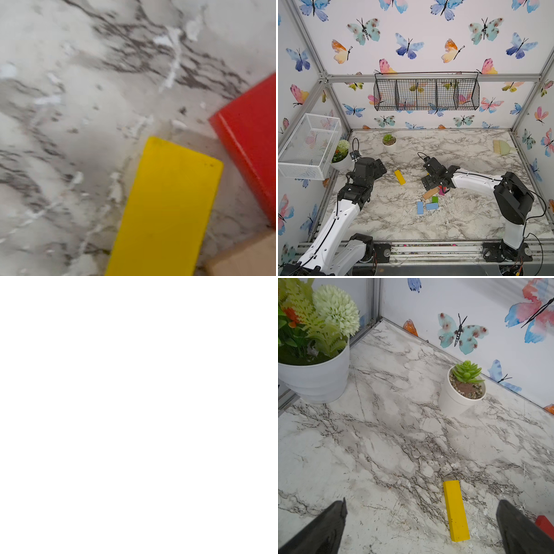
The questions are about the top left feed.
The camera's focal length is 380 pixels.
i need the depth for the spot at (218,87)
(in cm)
16.1 centimetres.
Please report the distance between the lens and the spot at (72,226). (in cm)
14.9 centimetres.
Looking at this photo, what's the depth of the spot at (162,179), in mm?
139 millimetres.
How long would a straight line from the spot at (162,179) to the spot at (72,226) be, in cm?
4.0 centimetres.
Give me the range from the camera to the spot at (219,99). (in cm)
16.0 centimetres.
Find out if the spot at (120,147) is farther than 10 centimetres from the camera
Yep.
